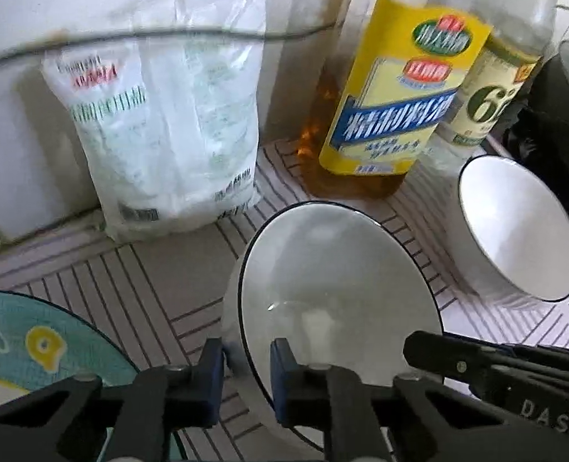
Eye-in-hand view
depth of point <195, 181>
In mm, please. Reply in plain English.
That's 210 mm.

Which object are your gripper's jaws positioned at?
Your jaws are at the white, dark-rimmed cup in the middle of the view.

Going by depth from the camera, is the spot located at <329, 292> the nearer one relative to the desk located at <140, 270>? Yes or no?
Yes.

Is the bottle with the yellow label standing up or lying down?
The bottle with the yellow label is standing upright.

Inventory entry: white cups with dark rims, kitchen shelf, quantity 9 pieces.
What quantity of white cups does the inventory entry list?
9 pieces

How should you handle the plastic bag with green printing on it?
Grip it gently and keep it away from sharp edges so that the thin plastic doesn't tear.

